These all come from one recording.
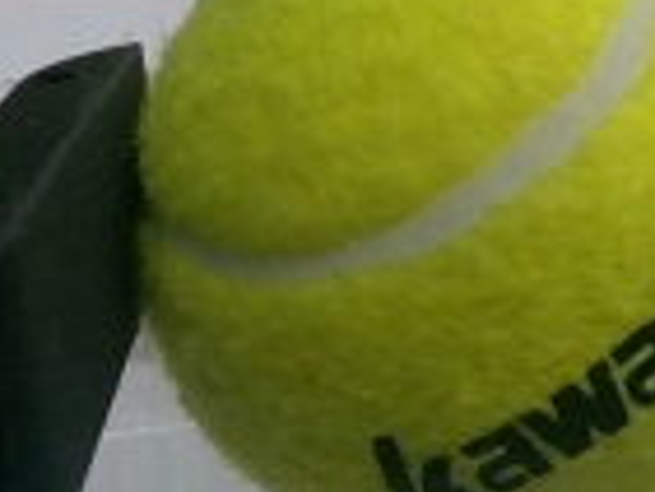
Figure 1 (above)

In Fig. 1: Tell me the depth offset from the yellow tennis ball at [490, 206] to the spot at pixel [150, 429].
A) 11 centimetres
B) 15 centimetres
B
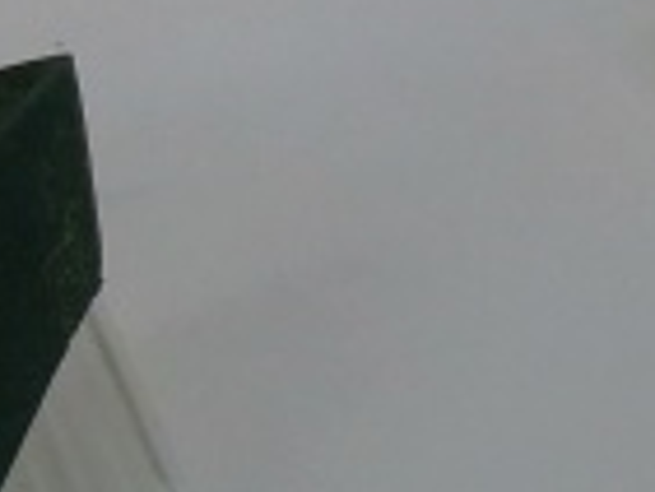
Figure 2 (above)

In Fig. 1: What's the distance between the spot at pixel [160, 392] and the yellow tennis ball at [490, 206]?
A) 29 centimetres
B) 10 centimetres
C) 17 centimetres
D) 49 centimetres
C
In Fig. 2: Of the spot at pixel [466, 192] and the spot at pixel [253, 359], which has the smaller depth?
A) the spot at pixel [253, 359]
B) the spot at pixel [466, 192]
A
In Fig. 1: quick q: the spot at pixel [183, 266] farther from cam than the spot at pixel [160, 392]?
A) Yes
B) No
B
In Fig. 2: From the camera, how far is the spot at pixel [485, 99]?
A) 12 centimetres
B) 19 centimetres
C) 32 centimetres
C
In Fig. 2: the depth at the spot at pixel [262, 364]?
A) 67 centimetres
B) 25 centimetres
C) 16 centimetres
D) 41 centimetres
B
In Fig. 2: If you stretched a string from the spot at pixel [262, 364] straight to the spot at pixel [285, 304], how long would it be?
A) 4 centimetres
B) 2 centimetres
B
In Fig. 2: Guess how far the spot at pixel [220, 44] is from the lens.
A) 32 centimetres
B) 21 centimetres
A
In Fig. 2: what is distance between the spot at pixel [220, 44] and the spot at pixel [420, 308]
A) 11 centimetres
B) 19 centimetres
A
